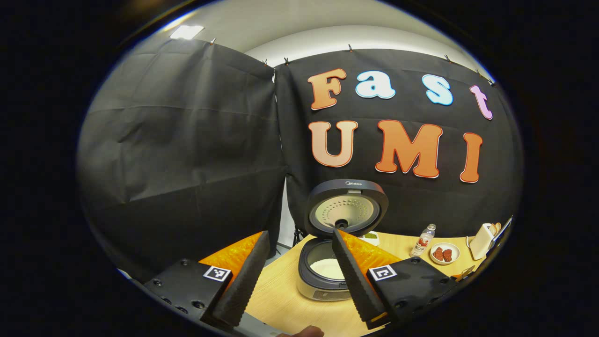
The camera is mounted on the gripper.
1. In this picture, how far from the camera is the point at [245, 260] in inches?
3.3
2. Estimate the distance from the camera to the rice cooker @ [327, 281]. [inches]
10.3
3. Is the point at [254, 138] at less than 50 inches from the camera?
Yes
